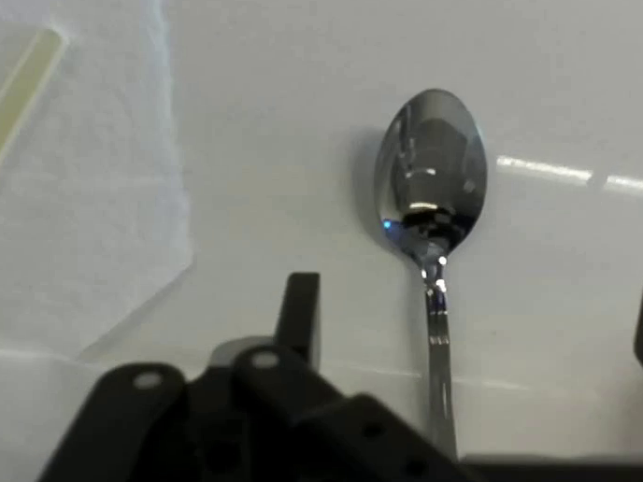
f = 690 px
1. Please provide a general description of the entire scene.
A shiny metal spoon lies on a glossy white surface, with its handle pointing toward the bottom of the view. To the left is a white, paper-like sheet with part of a pale yellow-green, stick-like object over it. Black gripper parts are visible along the lower portion of the image.
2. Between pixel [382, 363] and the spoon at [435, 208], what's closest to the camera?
The spoon at [435, 208]
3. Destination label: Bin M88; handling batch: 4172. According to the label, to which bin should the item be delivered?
The item should be delivered to bin M88.
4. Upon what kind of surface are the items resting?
A glossy white surface.
